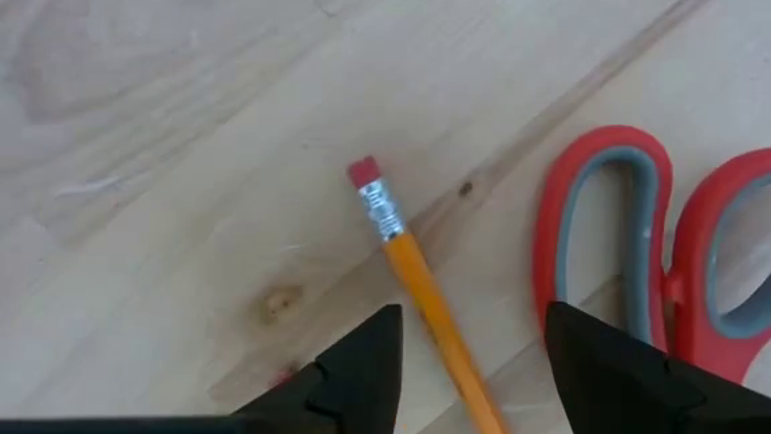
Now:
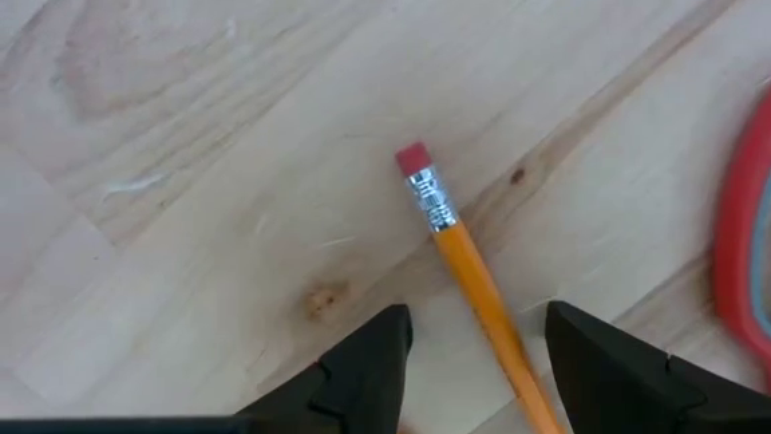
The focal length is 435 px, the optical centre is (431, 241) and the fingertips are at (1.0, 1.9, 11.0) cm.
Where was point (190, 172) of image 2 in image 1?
[148, 175]
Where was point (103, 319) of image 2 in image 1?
[52, 317]
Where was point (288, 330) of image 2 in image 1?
[242, 332]
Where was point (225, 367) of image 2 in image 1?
[179, 368]
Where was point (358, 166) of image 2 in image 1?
[313, 177]
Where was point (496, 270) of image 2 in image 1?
[443, 277]
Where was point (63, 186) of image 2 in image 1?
[13, 184]
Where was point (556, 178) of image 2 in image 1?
[500, 192]
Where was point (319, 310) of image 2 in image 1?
[274, 313]
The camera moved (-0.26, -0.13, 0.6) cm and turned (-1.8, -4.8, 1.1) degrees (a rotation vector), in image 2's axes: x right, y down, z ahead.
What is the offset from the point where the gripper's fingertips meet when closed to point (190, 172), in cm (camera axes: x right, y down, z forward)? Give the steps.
Match in image 1: (148, 175)
Lens distortion: small
Corrected for the turn = (148, 175) rotated by (1.8, 4.8, -1.1) degrees = (195, 169)
Parallax in x = 195 - 190 = 5 px, too small to triangulate
Depth by eye ~ 9.1 cm
Right of the camera = (x - centre x) * depth / focal length = (190 - 431) * 9.1 / 435 = -5.0 cm
Down from the camera = (y - centre y) * depth / focal length = (172 - 241) * 9.1 / 435 = -1.4 cm
From the fingertips = (right, down, depth) - fingertips = (-5.0, -1.4, 9.1) - (1.0, 1.9, 11.0) = (-6.0, -3.3, -1.9) cm
Would closing now pinch that exact spot? no
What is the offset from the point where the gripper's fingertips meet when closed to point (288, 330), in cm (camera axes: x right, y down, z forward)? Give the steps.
Match in image 1: (242, 332)
Lens distortion: small, but the shift is too small to rely on once the turn is undone
Depth by eye ~ 9.8 cm
Right of the camera = (x - centre x) * depth / focal length = (288 - 431) * 9.8 / 435 = -3.2 cm
Down from the camera = (y - centre y) * depth / focal length = (330 - 241) * 9.8 / 435 = 2.0 cm
From the fingertips = (right, down, depth) - fingertips = (-3.2, 2.0, 9.8) - (1.0, 1.9, 11.0) = (-4.2, 0.1, -1.2) cm
Would closing now pinch that exact spot? maybe
